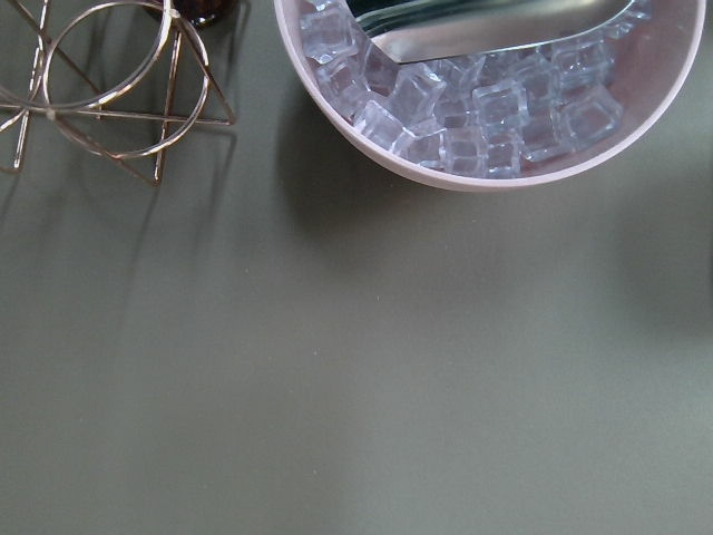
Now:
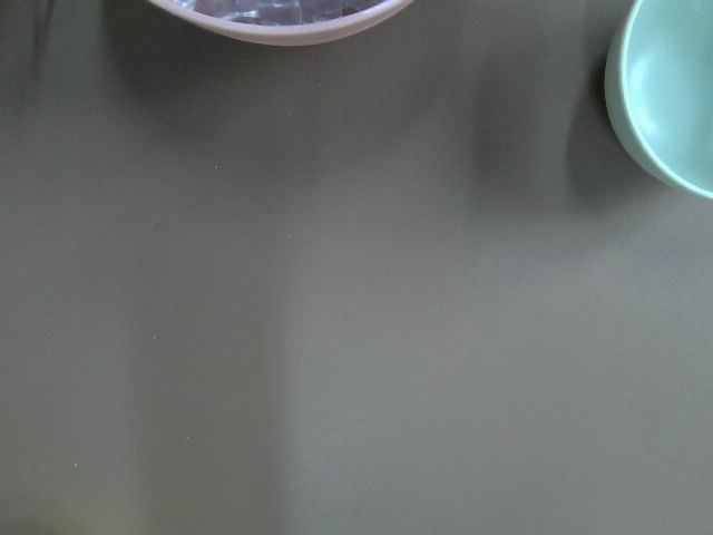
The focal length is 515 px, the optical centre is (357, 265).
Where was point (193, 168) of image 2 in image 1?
[356, 300]
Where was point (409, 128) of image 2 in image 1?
[559, 259]
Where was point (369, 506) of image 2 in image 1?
out of view
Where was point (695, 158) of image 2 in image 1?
out of view
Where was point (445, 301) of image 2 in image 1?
[607, 427]
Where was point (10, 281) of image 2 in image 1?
[172, 415]
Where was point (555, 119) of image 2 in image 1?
[695, 248]
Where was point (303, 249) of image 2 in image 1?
[464, 376]
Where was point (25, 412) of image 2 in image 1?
out of view
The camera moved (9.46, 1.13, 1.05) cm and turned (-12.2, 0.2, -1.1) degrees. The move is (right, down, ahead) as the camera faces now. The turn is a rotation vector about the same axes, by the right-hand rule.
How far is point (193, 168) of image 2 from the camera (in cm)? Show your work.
Match in image 1: (356, 300)
Lens distortion: small
With the camera's turn undone = (356, 300) rotated by (12.2, -0.2, 1.1) degrees = (355, 190)
Disparity in x = 355 - 193 = 162 px
Pixels from centre = 355 - 357 = -2 px
Depth = (focal length · move right - pixels from centre · move ahead) / disparity = (515 · 9.46 - (-2) · 1.05) / 162 = (4871.9 - (-2.1)) / 162 = 4874 / 162 = 30.1 cm
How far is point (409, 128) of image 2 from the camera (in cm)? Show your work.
Match in image 1: (559, 259)
Lens distortion: small
With the camera's turn undone = (559, 259) rotated by (12.2, -0.2, 1.1) degrees = (563, 151)
Disparity in x = 563 - 409 = 154 px
Pixels from centre = 563 - 357 = 206 px
Depth = (focal length · move right - pixels from centre · move ahead) / disparity = (515 · 9.46 - 206 · 1.05) / 154 = (4871.9 - 216.3) / 154 = 4655.6 / 154 = 30.2 cm
